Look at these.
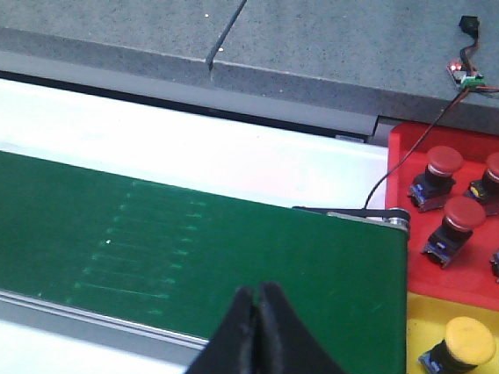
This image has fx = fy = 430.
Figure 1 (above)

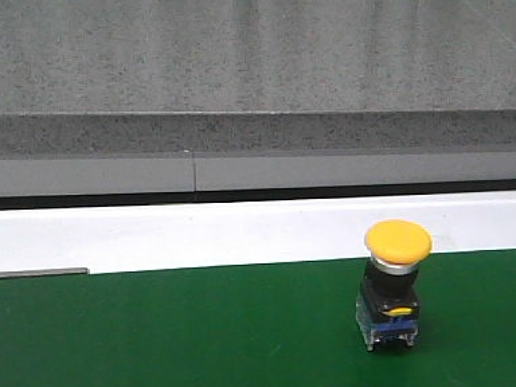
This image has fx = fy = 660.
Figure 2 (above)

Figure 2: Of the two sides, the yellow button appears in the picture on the right.
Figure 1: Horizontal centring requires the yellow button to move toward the left.
